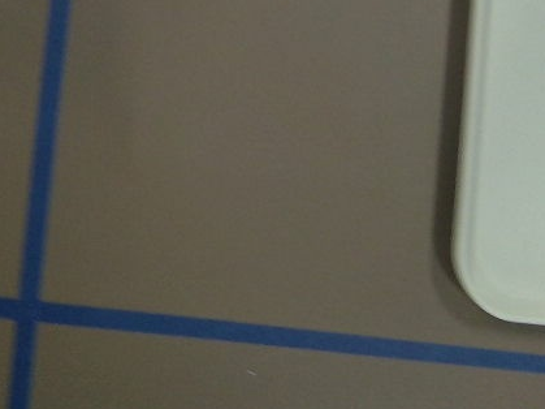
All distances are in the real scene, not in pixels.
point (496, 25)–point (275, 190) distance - 157 mm
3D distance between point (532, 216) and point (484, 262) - 37 mm
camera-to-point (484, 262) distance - 343 mm
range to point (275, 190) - 332 mm
